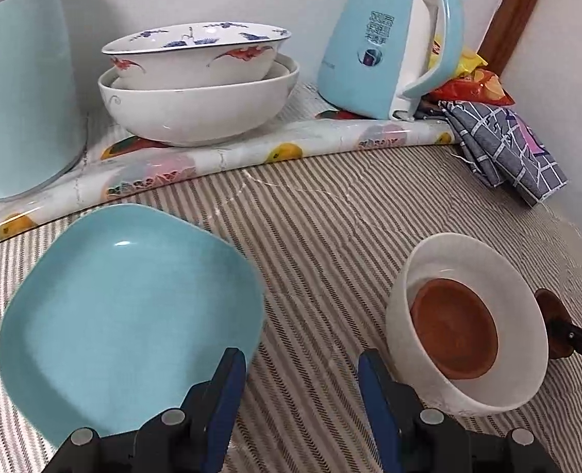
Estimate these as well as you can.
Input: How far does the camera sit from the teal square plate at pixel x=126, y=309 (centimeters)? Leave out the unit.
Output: 16.9
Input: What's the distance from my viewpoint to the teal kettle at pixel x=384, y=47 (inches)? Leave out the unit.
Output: 12.6
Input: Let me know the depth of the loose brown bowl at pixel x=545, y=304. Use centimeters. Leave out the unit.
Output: 22.9
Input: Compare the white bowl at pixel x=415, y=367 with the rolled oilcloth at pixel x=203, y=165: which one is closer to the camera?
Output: white bowl
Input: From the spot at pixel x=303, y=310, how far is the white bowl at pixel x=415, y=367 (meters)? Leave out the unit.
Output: 0.086
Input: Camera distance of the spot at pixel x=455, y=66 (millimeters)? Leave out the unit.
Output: 282
